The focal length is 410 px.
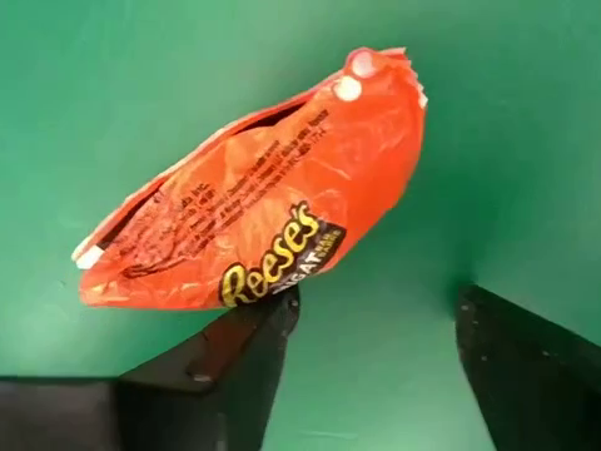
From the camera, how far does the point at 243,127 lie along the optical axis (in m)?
0.08

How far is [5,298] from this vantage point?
0.368 ft

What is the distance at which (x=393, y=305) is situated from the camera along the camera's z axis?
0.10 m

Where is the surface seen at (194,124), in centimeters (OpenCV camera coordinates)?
(-2.4, -2.3, 9.3)

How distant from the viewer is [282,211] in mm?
74

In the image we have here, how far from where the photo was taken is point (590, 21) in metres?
0.08

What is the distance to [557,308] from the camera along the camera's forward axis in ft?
0.32

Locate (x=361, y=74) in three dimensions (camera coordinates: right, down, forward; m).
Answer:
(0.011, -0.027, 0.071)

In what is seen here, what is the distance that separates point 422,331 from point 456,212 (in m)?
0.03

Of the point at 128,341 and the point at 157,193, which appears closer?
the point at 157,193

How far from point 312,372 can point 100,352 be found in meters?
0.06

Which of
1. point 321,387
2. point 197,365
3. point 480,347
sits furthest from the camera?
point 321,387

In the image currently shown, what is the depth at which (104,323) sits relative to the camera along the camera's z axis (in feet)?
0.37

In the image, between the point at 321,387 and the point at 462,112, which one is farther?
the point at 321,387

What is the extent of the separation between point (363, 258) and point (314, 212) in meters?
0.03

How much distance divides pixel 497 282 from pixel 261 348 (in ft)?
0.20

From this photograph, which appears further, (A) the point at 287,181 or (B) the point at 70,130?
(B) the point at 70,130

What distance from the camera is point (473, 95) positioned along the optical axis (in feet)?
0.28

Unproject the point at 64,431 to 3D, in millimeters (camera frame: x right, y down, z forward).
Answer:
(-22, 19, 39)

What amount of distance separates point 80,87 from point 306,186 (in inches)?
2.33

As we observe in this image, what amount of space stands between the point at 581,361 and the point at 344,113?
56 mm

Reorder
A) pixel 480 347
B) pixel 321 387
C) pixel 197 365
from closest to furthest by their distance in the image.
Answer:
pixel 197 365, pixel 480 347, pixel 321 387

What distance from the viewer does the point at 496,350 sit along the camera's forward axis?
0.259ft
